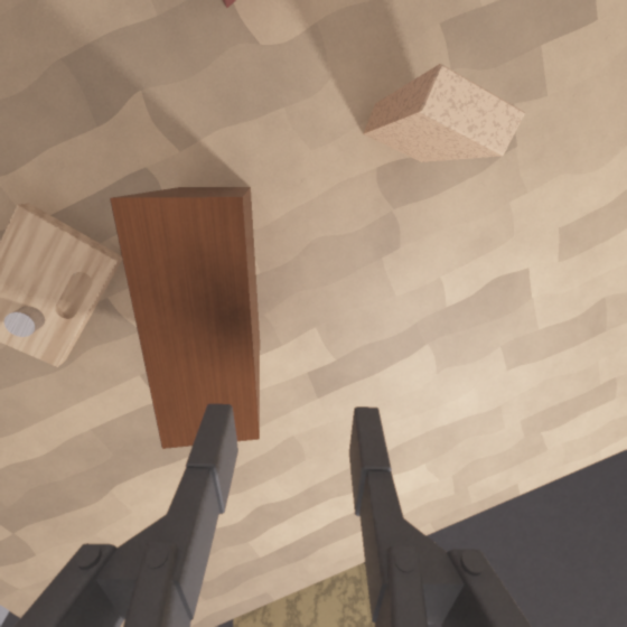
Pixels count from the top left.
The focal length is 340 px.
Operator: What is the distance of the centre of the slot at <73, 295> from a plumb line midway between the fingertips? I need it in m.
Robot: 0.136
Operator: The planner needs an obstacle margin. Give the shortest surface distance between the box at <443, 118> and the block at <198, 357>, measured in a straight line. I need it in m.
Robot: 0.083
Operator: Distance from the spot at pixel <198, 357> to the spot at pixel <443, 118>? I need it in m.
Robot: 0.150
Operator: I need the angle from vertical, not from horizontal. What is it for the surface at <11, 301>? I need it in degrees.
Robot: 90
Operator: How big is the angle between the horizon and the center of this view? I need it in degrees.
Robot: 67
